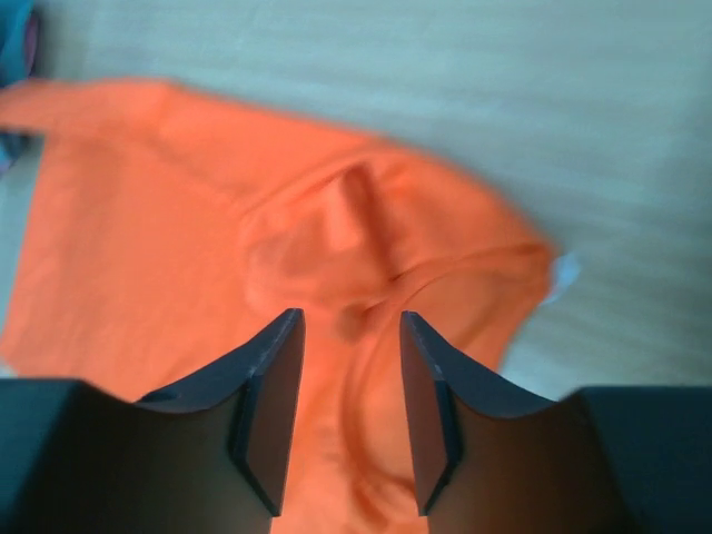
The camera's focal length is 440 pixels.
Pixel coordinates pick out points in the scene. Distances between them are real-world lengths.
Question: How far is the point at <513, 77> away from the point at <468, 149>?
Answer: ~4.9 centimetres

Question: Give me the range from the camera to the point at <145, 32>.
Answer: ~44.7 centimetres

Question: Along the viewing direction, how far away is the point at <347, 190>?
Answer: ~27.8 centimetres

